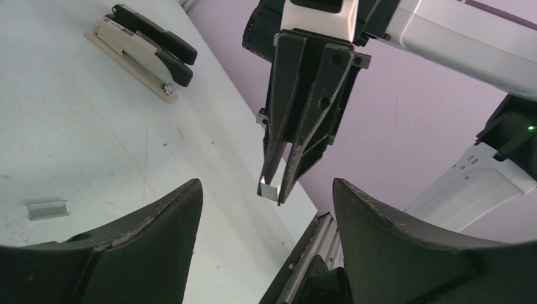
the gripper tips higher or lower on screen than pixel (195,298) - Higher.
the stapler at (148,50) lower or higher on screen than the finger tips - Higher.
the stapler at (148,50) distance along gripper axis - 295 mm.
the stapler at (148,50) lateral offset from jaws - 179 mm to the left.
